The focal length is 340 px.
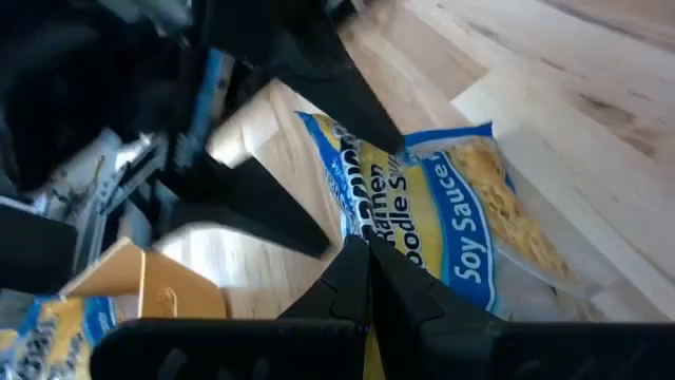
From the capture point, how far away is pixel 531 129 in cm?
19.5

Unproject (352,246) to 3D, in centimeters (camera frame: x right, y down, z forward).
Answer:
(0.4, 1.5, 9.5)

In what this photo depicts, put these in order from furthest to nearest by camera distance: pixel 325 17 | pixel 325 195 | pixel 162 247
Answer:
pixel 162 247
pixel 325 195
pixel 325 17

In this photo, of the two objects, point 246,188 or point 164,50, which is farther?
point 246,188

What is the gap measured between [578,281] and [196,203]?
0.176 metres

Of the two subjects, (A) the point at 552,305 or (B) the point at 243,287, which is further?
(B) the point at 243,287

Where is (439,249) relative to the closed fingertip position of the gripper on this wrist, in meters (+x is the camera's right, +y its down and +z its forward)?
(0.030, 0.004, 0.028)

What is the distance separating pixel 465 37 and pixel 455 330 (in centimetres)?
26.0

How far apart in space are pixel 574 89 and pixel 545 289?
0.377 feet

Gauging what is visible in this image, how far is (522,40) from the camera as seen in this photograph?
22.5 cm

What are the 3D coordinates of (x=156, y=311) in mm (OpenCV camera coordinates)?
(-108, 70, 200)

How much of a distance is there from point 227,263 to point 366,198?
0.683ft

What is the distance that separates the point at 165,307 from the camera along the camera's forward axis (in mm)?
208

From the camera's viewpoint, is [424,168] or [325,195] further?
[325,195]

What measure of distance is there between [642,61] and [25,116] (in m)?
0.271

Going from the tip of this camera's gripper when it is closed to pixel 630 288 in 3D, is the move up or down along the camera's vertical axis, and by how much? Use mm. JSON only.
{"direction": "down", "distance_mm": 20}

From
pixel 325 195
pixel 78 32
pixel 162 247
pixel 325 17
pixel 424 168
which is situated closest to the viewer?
pixel 78 32

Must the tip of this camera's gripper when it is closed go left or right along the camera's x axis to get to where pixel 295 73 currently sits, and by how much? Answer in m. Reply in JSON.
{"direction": "left", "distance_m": 0.025}

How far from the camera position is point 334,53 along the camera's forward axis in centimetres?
12.9

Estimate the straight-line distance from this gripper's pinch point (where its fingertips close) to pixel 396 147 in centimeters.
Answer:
4.0

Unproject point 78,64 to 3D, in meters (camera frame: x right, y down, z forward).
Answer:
(-0.090, -0.044, 0.117)

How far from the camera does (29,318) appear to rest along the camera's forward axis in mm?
240

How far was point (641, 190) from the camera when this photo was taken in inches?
5.99

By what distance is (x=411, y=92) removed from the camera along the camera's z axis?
0.859 feet

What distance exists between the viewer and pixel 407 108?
10.10 inches

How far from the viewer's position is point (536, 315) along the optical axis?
15.4 centimetres

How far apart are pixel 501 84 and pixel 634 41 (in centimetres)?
6.7
